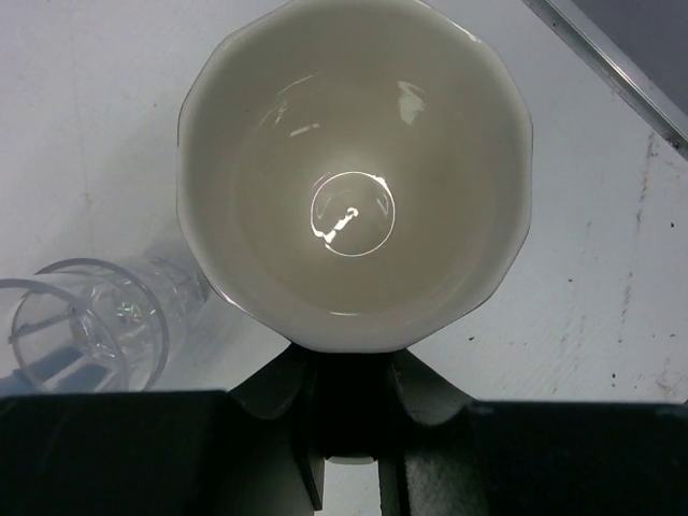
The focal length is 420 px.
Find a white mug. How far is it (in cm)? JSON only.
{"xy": [355, 183], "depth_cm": 12.6}
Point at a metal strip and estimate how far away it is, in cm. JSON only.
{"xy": [613, 70], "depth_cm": 23.4}
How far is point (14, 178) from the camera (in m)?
0.229
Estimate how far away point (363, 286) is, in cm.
11.6
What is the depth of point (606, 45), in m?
0.234
